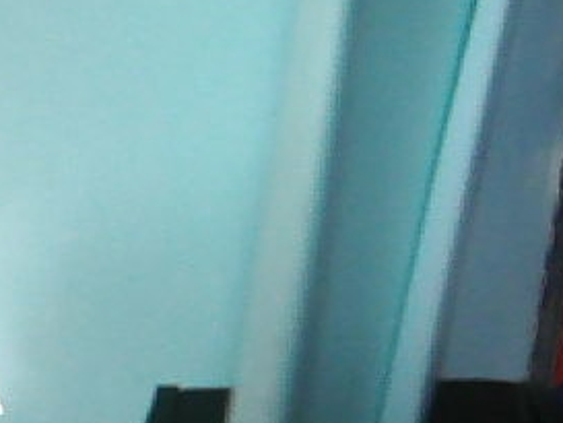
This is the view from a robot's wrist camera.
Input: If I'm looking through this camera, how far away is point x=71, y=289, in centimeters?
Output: about 19.2 centimeters
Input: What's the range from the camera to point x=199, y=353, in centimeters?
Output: about 18.4 centimeters
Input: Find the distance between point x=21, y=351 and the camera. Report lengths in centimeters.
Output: about 19.8 centimeters
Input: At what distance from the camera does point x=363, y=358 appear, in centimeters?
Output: about 9.9 centimeters
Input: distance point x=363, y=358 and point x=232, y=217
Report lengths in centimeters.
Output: about 8.5 centimeters
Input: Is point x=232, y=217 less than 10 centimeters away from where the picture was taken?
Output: no
